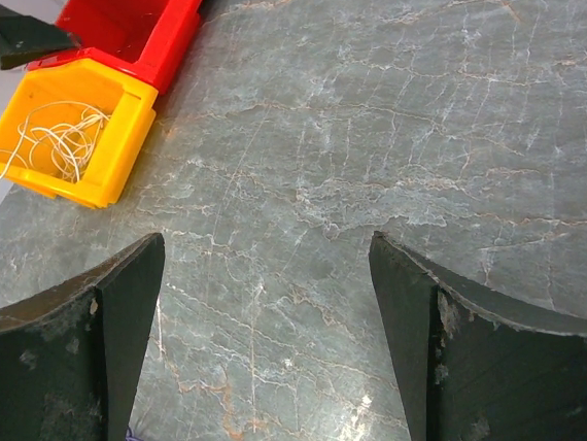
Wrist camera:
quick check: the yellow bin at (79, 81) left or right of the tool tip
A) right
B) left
B
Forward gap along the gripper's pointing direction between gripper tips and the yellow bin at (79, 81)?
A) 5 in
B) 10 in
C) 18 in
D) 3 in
B
